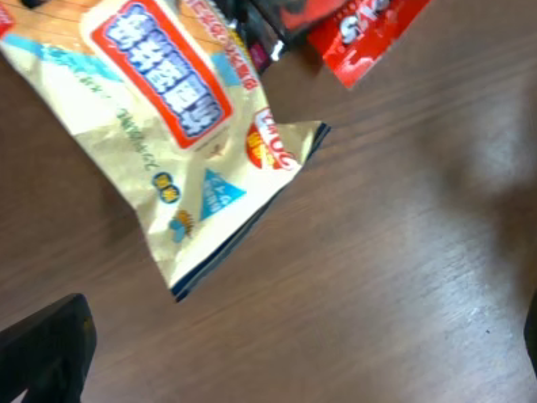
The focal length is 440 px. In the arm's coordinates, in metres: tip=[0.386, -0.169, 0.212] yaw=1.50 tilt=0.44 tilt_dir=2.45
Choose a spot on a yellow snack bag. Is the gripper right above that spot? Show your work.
Yellow snack bag: pixel (109, 30)
Going straight down, the gripper lands at: (235, 191)
Offset right in the image ≈ -0.067 m
Offset up in the image ≈ 0.089 m
Image right, in the arm's axes = (cos(yaw), sin(yaw)) = (cos(1.50), sin(1.50)) = (0.071, 0.997)
Image up, in the arm's axes = (-sin(yaw), cos(yaw)) = (-0.997, 0.071)
Move = offset right * image right + offset up * image up = -0.067 * (0.071, 0.997) + 0.089 * (-0.997, 0.071) = (-0.093, -0.060) m
Target = tip + move = (0.386, -0.169) + (-0.093, -0.060) = (0.293, -0.229) m
Length of the move = sqrt((-0.093)^2 + (-0.060)^2) = 0.111 m
Lined up (within 0.02 m)? 0.111 >= 0.02, so no
